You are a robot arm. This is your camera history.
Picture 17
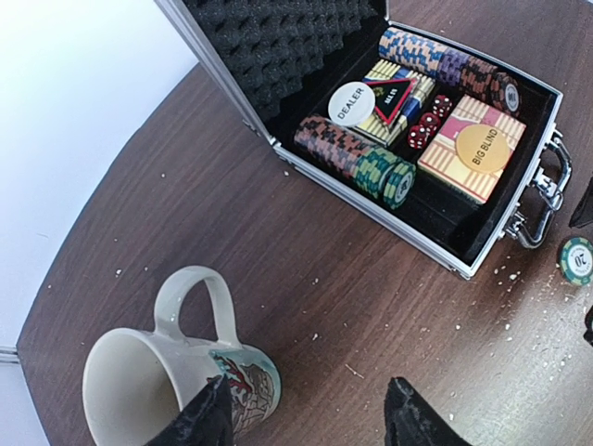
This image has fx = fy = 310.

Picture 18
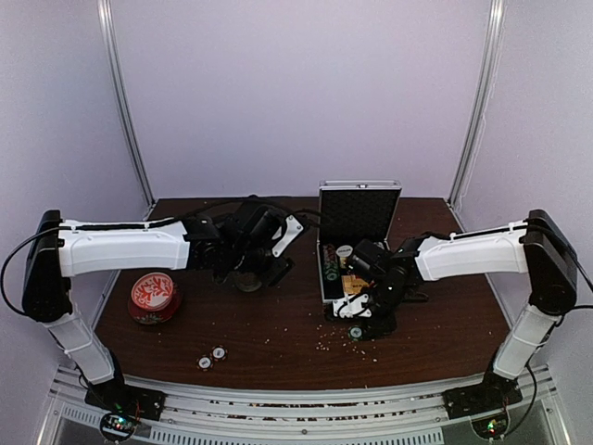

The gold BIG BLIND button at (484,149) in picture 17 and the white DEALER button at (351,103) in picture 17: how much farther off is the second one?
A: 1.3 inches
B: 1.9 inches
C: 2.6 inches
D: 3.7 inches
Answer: B
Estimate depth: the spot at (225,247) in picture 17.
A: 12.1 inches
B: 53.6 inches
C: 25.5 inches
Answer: A
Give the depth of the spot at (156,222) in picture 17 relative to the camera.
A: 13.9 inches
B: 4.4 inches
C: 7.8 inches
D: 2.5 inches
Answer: A
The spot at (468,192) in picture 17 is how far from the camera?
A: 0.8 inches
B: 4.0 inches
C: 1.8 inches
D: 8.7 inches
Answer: D
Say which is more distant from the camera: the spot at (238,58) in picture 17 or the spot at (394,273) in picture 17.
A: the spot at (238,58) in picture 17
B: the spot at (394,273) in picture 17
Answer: B
